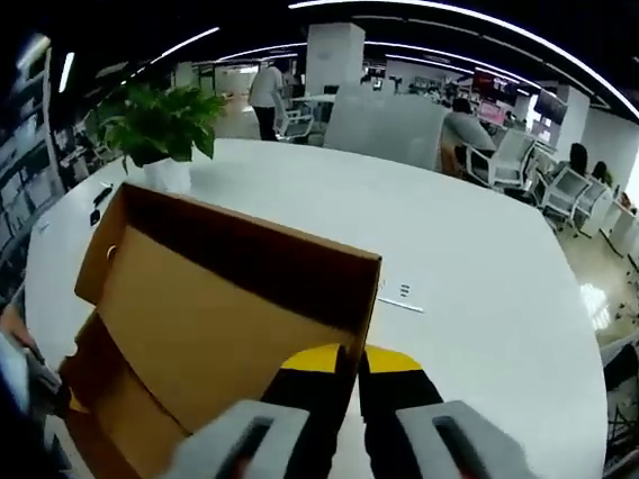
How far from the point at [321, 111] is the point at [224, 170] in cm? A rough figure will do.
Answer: Approx. 293cm
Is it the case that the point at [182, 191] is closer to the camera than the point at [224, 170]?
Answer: Yes
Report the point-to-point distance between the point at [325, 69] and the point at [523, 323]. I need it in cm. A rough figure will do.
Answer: Approx. 510cm
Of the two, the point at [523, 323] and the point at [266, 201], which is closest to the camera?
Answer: The point at [523, 323]
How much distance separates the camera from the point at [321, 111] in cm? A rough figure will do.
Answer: Approx. 313cm
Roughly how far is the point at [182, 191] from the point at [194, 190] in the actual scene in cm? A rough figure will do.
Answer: Approx. 4cm
